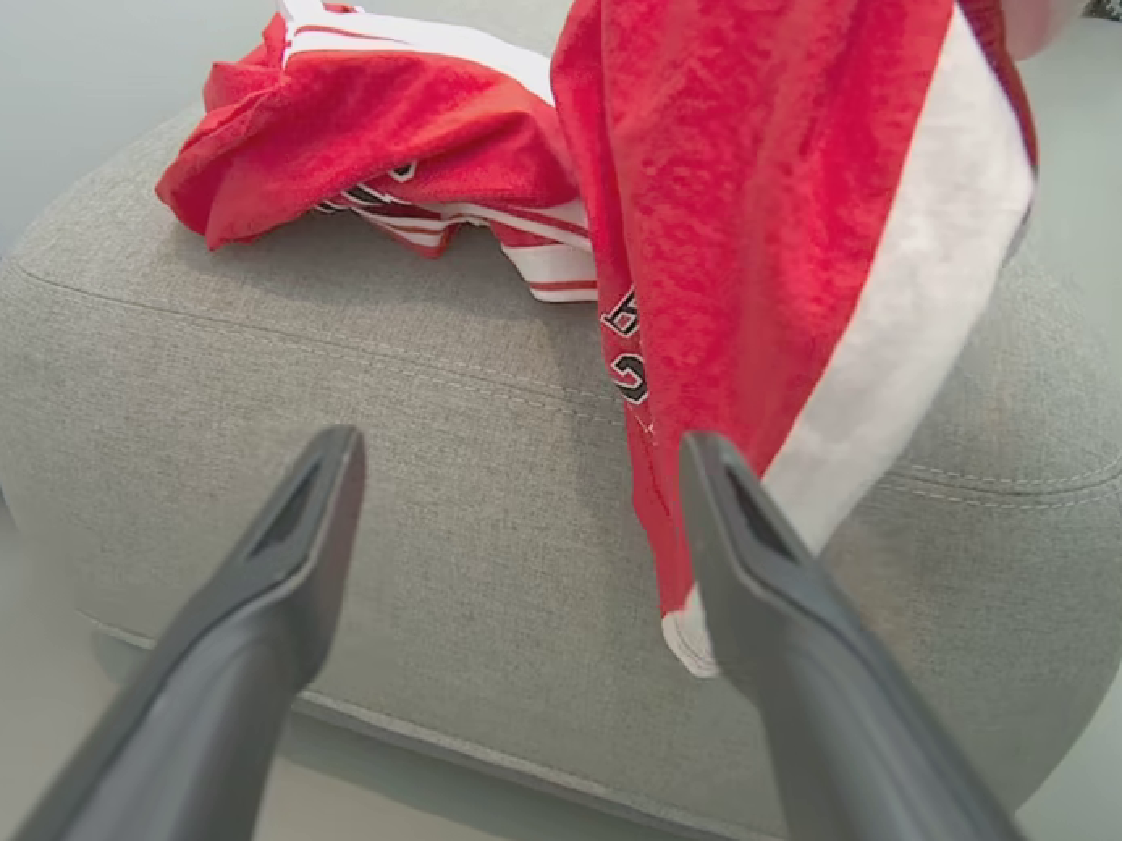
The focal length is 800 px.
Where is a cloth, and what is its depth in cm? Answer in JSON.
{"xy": [789, 91], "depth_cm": 18.0}
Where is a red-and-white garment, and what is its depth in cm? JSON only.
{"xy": [379, 118], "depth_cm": 29.3}
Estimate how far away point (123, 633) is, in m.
0.44
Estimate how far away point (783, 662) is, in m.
0.08
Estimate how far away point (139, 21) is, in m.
0.71
